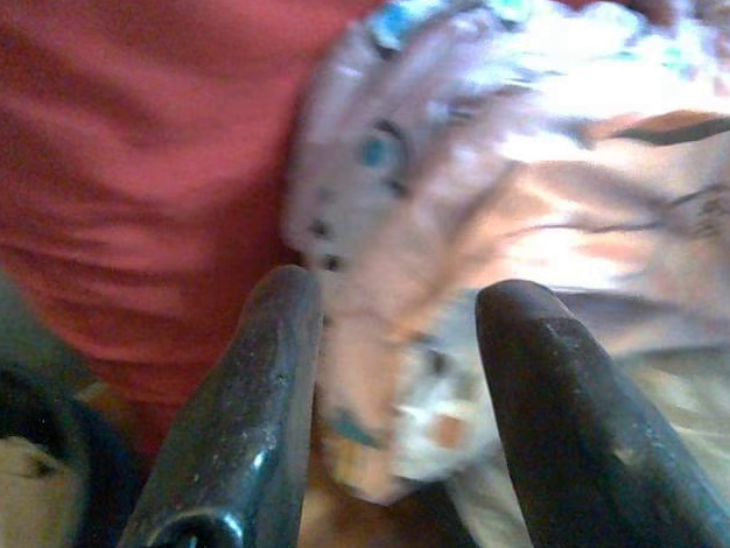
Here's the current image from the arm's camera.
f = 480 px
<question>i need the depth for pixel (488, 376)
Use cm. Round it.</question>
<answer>Approx. 10 centimetres.</answer>
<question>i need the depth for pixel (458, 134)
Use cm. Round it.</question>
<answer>Approx. 34 centimetres.</answer>
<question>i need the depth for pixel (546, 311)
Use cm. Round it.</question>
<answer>Approx. 8 centimetres.</answer>
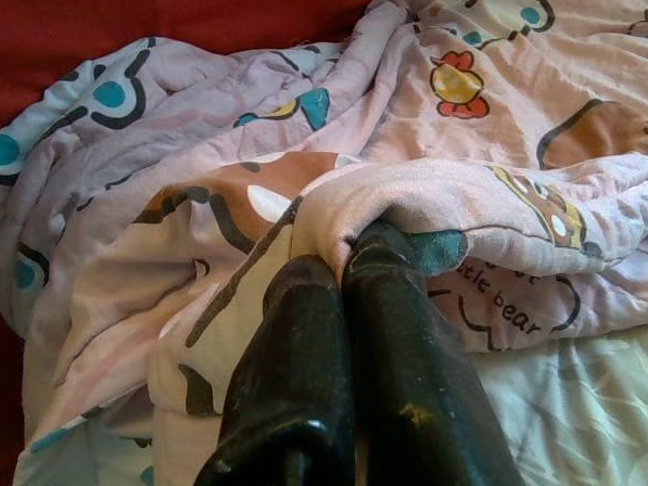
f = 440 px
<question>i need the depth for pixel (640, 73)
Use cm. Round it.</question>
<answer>Approx. 52 centimetres.</answer>
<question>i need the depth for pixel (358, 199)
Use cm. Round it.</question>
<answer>Approx. 9 centimetres.</answer>
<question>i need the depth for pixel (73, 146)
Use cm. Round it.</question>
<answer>Approx. 36 centimetres.</answer>
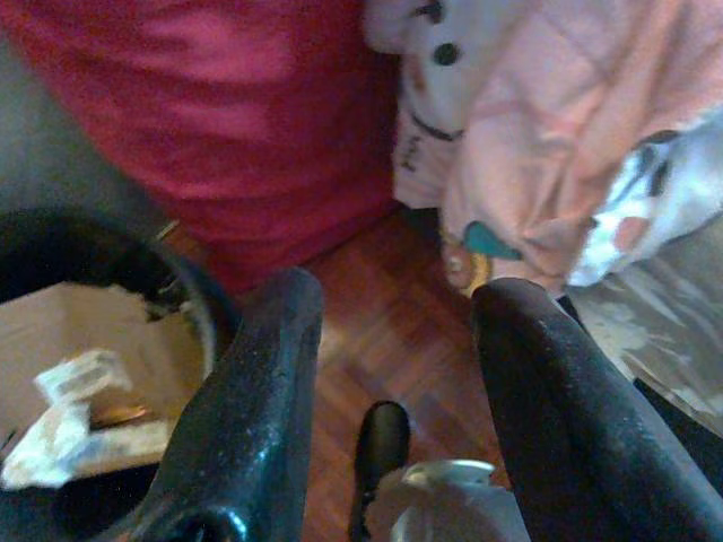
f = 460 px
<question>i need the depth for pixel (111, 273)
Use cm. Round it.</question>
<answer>Approx. 44 centimetres.</answer>
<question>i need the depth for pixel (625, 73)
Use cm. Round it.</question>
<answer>Approx. 25 centimetres.</answer>
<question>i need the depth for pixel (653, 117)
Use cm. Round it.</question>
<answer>Approx. 23 centimetres.</answer>
